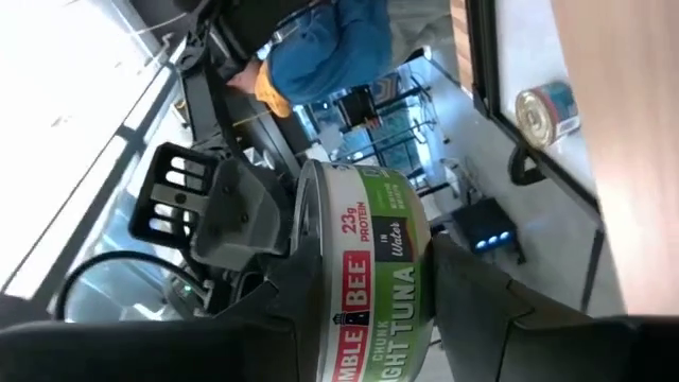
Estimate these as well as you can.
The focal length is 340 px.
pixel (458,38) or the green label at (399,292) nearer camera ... The green label at (399,292)
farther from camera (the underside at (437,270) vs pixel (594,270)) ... Pixel (594,270)
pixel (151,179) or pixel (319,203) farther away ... Pixel (151,179)
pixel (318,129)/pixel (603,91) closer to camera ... Pixel (603,91)
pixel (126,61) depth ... 355.9 centimeters
